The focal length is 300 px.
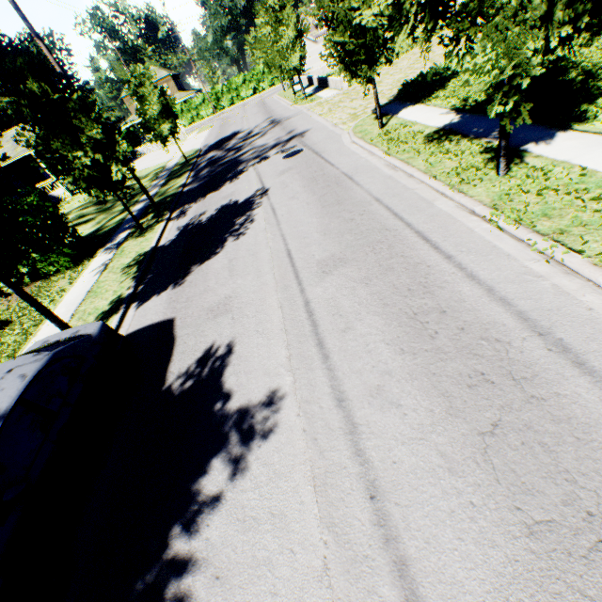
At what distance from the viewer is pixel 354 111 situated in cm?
1634

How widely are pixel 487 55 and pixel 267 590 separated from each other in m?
19.5

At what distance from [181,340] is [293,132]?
16284 mm

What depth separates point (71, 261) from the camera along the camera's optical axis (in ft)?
46.7

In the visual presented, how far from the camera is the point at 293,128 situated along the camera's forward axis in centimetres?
1909

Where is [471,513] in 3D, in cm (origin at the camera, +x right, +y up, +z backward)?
(160, -198, -281)

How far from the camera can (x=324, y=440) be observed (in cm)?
380

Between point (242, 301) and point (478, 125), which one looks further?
point (478, 125)

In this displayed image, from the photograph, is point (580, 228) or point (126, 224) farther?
point (126, 224)

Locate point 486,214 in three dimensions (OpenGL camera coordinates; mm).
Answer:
(3590, 1663, -5816)

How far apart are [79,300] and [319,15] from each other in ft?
40.0

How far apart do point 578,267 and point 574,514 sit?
3.26 meters

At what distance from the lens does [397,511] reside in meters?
3.02

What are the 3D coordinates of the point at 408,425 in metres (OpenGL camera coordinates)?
(1.28, -1.48, -3.57)

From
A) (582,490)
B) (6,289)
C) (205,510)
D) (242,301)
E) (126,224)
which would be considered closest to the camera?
(582,490)

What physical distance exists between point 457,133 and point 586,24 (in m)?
4.54

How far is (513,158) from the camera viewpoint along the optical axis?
274 inches

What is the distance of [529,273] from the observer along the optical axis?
15.1 ft

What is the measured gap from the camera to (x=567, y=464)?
111 inches

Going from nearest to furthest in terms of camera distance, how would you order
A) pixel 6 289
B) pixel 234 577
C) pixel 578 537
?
1. pixel 578 537
2. pixel 234 577
3. pixel 6 289

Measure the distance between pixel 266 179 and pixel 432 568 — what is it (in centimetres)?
1314

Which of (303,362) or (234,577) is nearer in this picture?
(234,577)

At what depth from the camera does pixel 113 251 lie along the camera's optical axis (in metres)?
12.8
